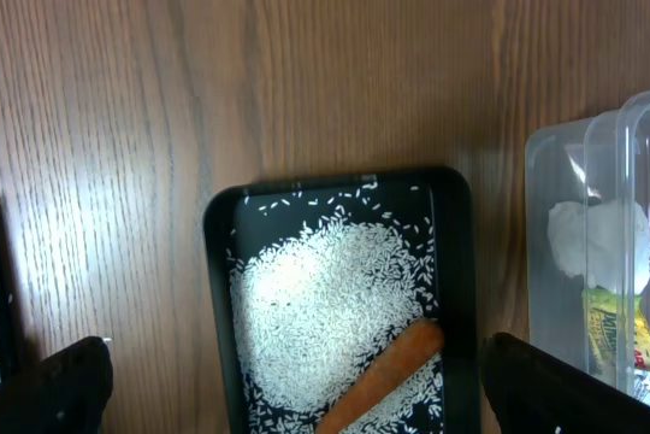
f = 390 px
left or right of the gripper, the carrot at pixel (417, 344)? right
Is the black tray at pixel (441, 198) positioned to the left or right of the gripper in this frame? right
if the hand moves 0.3 meters straight ahead, does it still fall short of the carrot no
If the hand keeps moving straight where it points, how far until the fingertips are level with the black tray? about 0.210 meters
